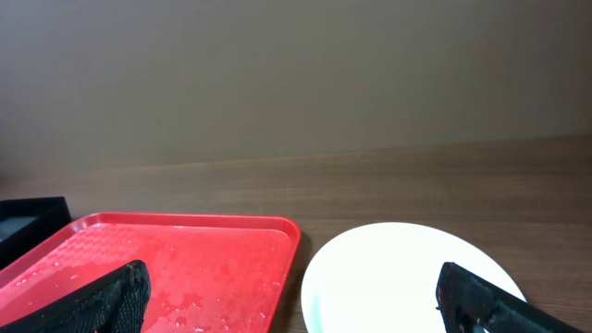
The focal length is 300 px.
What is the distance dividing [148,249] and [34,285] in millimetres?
146

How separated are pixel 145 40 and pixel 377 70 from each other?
46.3 cm

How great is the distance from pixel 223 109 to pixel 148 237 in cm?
30.4

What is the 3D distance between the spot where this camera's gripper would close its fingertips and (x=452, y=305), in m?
0.047

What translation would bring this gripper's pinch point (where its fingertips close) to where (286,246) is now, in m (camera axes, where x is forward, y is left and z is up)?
(0.288, 0.009, -0.069)

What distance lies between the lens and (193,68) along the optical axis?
0.610 metres

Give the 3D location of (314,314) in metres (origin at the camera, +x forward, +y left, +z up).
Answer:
(0.271, -0.019, -0.135)

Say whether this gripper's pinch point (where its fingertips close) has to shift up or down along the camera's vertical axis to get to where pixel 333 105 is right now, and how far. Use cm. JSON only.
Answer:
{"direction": "up", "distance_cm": 15.2}

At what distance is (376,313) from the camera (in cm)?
27.5

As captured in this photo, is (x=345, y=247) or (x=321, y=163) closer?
(x=345, y=247)

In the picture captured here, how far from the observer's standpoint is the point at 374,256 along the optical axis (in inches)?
12.98

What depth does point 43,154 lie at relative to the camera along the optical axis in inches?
31.40

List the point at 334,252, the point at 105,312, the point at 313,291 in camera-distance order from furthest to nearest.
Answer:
the point at 334,252
the point at 313,291
the point at 105,312

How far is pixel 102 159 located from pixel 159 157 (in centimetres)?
17.0

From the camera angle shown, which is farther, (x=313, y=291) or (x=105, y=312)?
(x=313, y=291)

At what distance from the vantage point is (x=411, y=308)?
27.4 centimetres

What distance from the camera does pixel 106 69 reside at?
0.647m

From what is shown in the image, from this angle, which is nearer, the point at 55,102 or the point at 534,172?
the point at 534,172

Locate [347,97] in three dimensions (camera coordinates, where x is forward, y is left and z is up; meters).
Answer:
(0.582, -0.105, 0.131)

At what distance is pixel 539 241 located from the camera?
1.070ft

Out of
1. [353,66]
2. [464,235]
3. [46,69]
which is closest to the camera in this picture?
[464,235]

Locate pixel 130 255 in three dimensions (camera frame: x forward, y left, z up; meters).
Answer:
(0.418, 0.228, -0.127)

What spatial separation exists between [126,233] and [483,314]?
0.511 metres

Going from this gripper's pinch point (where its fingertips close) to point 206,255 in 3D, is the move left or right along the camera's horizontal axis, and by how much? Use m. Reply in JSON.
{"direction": "left", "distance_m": 0.113}

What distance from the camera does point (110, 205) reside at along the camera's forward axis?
57.7 centimetres

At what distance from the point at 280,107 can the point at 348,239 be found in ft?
1.168

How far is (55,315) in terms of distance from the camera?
0.060 m
